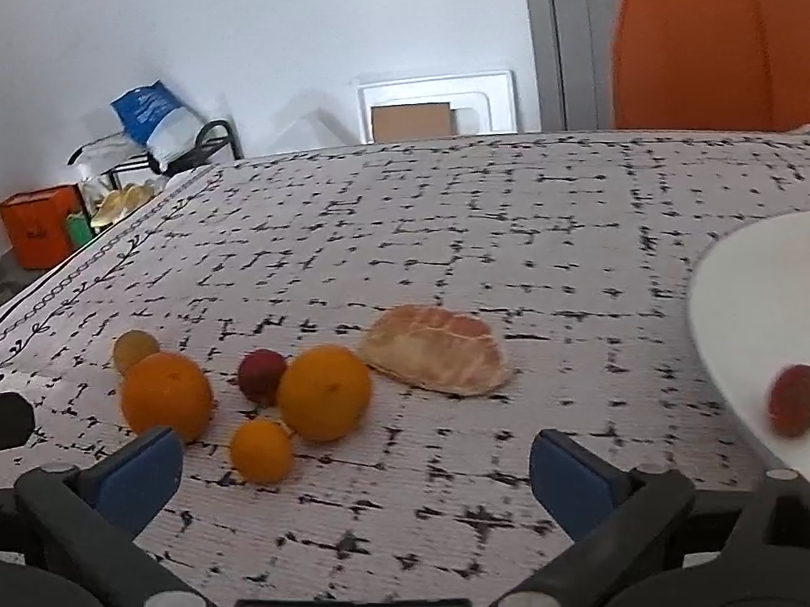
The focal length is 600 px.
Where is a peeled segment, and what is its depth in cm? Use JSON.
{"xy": [438, 349], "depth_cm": 25.8}
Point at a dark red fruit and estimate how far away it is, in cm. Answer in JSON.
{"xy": [796, 399], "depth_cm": 16.8}
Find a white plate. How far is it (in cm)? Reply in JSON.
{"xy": [782, 294], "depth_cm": 22.6}
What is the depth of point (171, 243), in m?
0.46
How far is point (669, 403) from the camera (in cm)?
21.4
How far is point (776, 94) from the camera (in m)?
0.61
